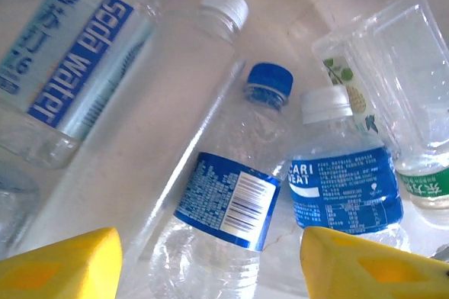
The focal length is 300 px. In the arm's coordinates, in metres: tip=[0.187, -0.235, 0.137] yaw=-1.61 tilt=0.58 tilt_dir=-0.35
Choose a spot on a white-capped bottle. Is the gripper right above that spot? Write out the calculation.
White-capped bottle: at (346, 185)
Spot straight below the gripper: (183, 208)
Offset right in the image ≈ 0.091 m
Offset up in the image ≈ 0.012 m
Image right, in the arm's axes = (cos(yaw), sin(yaw)) = (cos(-1.61), sin(-1.61)) = (-0.039, -0.999)
Image up, in the arm's axes = (-sin(yaw), cos(yaw)) = (0.999, -0.039)
Move = offset right · image right + offset up · image up = 0.091 · (-0.039, -0.999) + 0.012 · (0.999, -0.039) = (0.008, -0.091) m
Target = tip + move = (0.187, -0.235) + (0.008, -0.091) = (0.195, -0.326) m
Distance to move = √(0.008² + (-0.091)²) = 0.091 m
Lined up (within 0.02 m)? 0.091 ≥ 0.02, so no
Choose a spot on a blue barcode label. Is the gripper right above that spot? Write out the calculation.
Blue barcode label: at (228, 208)
Spot straight below the gripper: (183, 208)
Offset right in the image ≈ 0.023 m
Offset up in the image ≈ 0.001 m
Image right, in the arm's axes = (cos(yaw), sin(yaw)) = (cos(-1.61), sin(-1.61)) = (-0.039, -0.999)
Image up, in the arm's axes = (-sin(yaw), cos(yaw)) = (0.999, -0.039)
Move = offset right · image right + offset up · image up = 0.023 · (-0.039, -0.999) + 0.001 · (0.999, -0.039) = (0.000, -0.023) m
Target = tip + move = (0.187, -0.235) + (0.000, -0.023) = (0.187, -0.258) m
Distance to move = √(0.000² + (-0.023)²) = 0.023 m
Lined up (within 0.02 m)? 0.023 ≥ 0.02, so no
